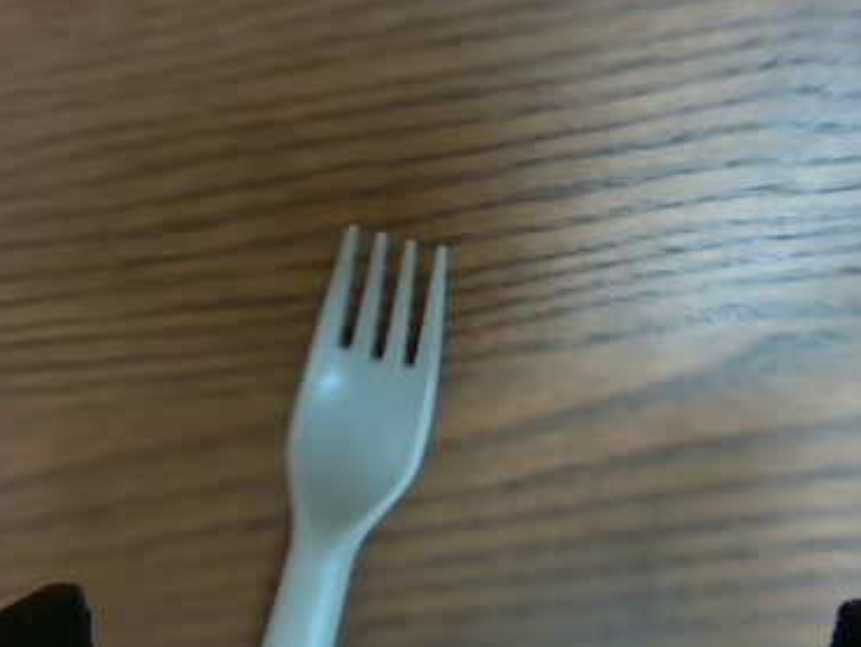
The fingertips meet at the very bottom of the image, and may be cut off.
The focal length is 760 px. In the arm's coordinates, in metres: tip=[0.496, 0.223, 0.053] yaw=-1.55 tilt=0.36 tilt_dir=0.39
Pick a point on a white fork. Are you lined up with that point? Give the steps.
White fork: at (364, 401)
Where the gripper would land: (496, 493)
Gap right in the picture ~ -0.026 m
Gap up in the picture ~ 0.018 m
Picture right, in the arm's axes = (cos(yaw), sin(yaw)) = (cos(-1.55), sin(-1.55)) = (0.021, -1.000)
Picture up, in the arm's axes = (-sin(yaw), cos(yaw)) = (1.000, 0.021)
Move = gap right * picture right + gap up * picture up = -0.026 * (0.021, -1.000) + 0.018 * (1.000, 0.021) = (0.017, 0.026) m
Target = tip + move = (0.496, 0.223) + (0.017, 0.026) = (0.513, 0.249) m
Distance to move = sqrt(0.017**2 + 0.026**2) = 0.031 m
Lined up (within 0.02 m)? 0.031 >= 0.02, so no
